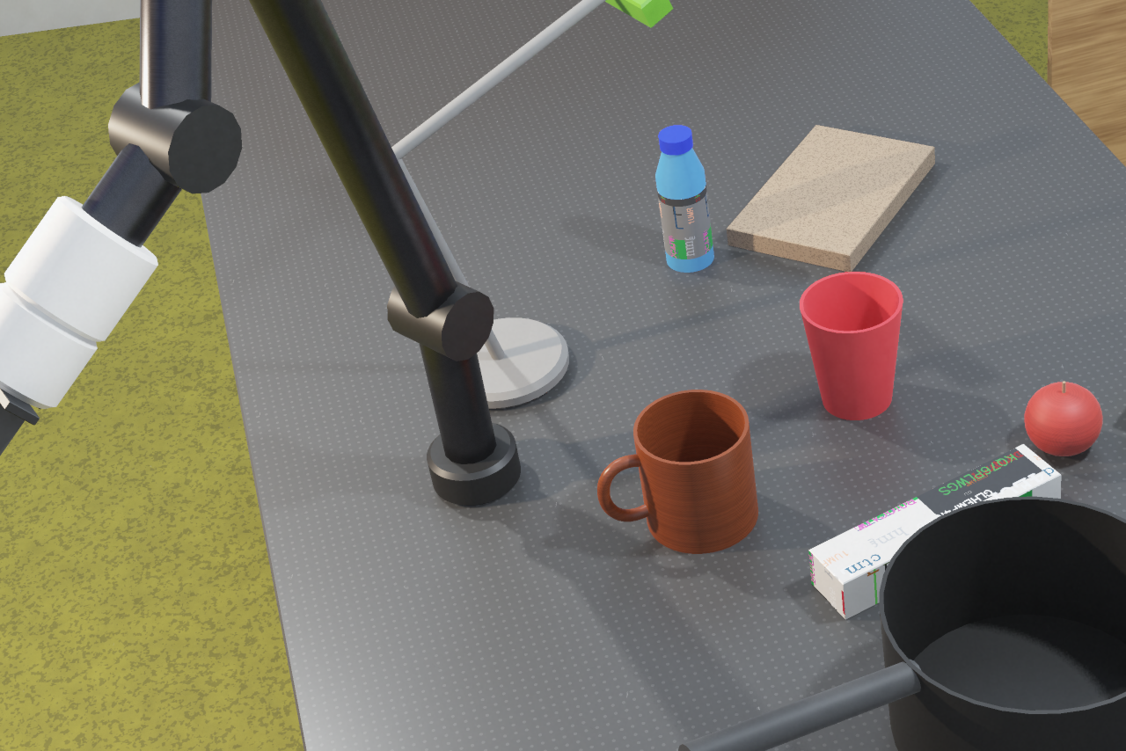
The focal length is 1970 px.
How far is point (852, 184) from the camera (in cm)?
187.7
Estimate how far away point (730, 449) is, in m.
1.490
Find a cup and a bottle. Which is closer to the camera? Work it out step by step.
Cup: pixel (853, 355), depth ≈ 158.5 cm
Bottle: pixel (683, 202), depth ≈ 178.9 cm
Comparison: 158.5 < 178.9
Closer to the camera: cup
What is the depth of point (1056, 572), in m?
1.405
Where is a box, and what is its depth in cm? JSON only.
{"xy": [831, 198], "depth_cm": 186.3}
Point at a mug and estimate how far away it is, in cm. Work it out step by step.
Location: (690, 491)
Endpoints: (656, 539), (732, 398)
Span in pixels = sqrt((732 - 656)^2 + (539 - 398)^2) = 160 px
True span ≈ 12.6 cm
Depth = focal length * true span / span in pixels = 1970 * 12.6 / 160 = 155.1 cm
